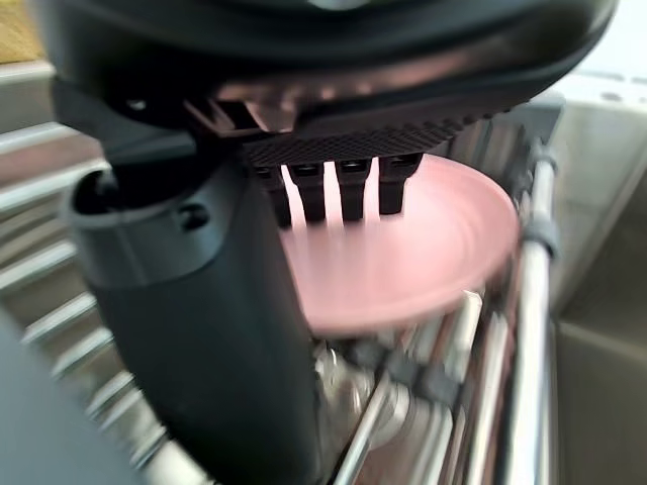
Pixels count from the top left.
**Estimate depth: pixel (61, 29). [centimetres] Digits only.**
4

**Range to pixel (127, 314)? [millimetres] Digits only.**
49

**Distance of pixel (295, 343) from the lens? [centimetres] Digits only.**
7

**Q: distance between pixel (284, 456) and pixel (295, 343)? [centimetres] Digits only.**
3

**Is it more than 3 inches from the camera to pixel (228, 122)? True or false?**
false

